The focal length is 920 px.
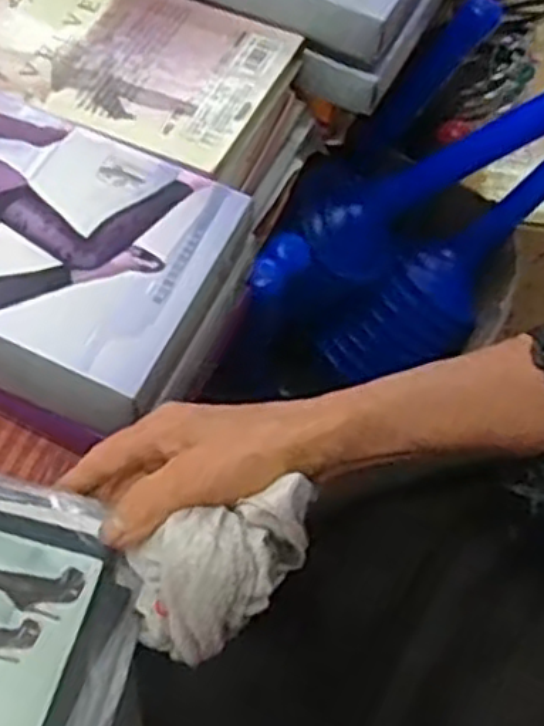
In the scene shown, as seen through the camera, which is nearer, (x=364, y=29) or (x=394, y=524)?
(x=394, y=524)

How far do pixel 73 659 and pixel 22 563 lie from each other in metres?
0.052

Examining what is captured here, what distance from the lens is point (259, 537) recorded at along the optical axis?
0.405 meters

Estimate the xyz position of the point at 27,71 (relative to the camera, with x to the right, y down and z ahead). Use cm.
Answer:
(-16.5, -19.5, 62.0)

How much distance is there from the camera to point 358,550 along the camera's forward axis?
0.531 m

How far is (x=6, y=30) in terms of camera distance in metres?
0.641

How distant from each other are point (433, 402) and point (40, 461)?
260 mm

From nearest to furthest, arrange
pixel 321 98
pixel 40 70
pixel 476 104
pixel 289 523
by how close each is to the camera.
pixel 289 523 → pixel 40 70 → pixel 321 98 → pixel 476 104

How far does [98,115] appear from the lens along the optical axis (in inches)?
23.36

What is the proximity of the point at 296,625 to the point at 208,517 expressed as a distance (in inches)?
6.09

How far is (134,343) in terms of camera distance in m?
0.501

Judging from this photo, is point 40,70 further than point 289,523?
Yes

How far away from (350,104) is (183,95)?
134 millimetres

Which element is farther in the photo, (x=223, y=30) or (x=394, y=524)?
(x=223, y=30)

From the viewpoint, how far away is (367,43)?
651 mm

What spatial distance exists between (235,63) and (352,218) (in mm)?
214

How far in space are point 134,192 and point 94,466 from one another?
7.13 inches

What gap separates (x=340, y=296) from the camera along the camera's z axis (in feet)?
2.796

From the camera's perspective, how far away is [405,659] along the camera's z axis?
48.3 centimetres

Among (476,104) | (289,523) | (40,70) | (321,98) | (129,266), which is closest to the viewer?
(289,523)

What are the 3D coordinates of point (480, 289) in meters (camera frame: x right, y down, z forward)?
(0.195, -0.068, 0.895)

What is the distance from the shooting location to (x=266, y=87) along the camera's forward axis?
0.619 metres

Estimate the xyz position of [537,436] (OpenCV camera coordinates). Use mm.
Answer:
(120, 34, 431)
